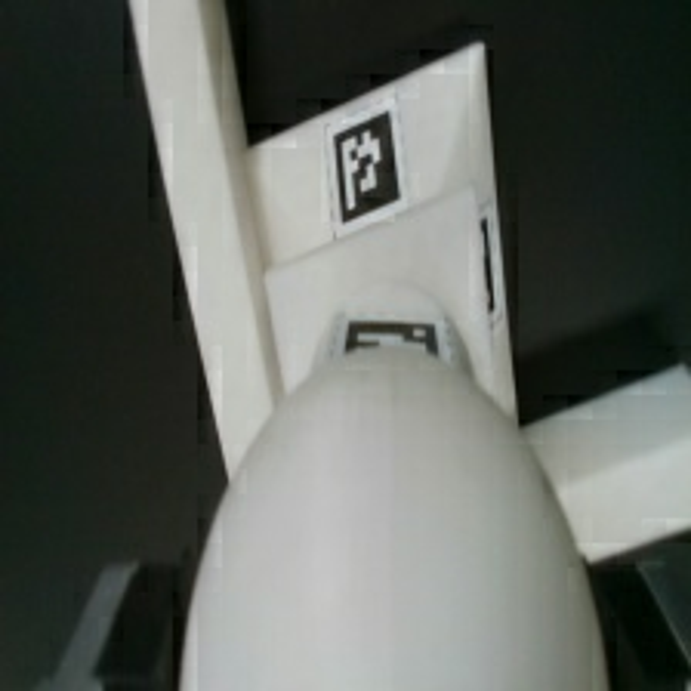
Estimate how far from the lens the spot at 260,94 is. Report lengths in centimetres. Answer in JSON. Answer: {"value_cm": 17.8}
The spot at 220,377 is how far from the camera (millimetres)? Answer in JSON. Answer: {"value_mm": 166}
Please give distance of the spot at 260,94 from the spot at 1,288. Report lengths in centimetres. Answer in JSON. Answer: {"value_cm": 11.5}
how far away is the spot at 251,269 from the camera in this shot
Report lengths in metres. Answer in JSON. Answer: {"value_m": 0.167}
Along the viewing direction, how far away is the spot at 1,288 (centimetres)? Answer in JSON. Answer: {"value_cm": 19.5}
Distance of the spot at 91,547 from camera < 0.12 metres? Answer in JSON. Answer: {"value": false}
